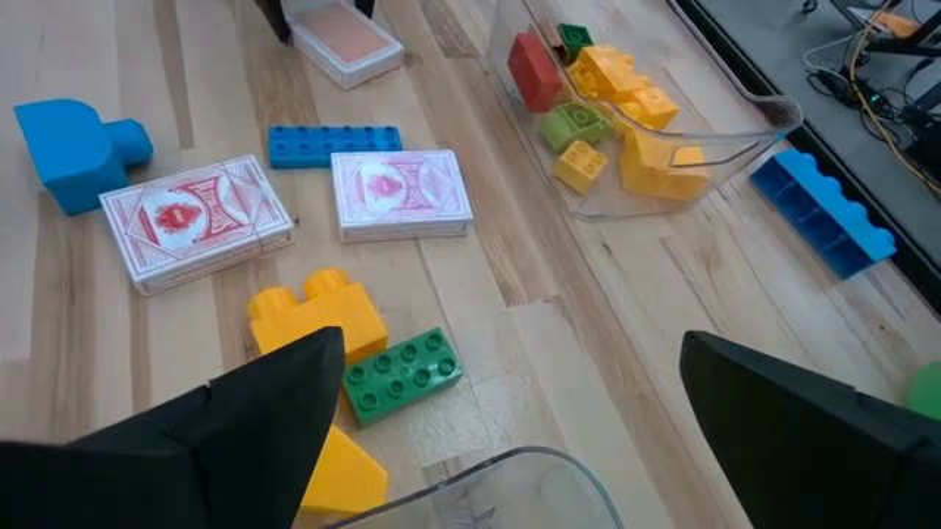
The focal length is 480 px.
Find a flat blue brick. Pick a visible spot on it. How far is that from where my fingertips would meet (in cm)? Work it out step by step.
Where the fingertips would meet: pixel (517, 347), depth ~ 10.9 cm
Flat blue brick: pixel (331, 143), depth ~ 35.5 cm
Forward = object depth - fingertip depth = 35.5 - 10.9 = 24.6 cm
Right of the fingertips ~ -11.4 cm
Down from the fingertips ~ -10.9 cm
Total distance = sqrt(forward**2 + right**2 + down**2) = sqrt(24.6**2 + (-11.4)**2 + (-10.9)**2) = 29.2 cm
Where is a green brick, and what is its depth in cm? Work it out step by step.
Pixel: (403, 373)
Edge pixels: (347, 400), (452, 351)
Size in pixels = sqrt((452 - 347)**2 + (400 - 351)**2) = 116 px
Actual size ~ 6.5 cm
Depth = focal length * actual size / size in pixels = 480 * 6.5 / 116 = 26.9 cm
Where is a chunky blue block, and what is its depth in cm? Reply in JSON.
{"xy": [72, 147], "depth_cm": 27.8}
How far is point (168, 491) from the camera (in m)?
0.054
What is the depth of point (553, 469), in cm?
28.1
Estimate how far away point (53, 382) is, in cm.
24.2
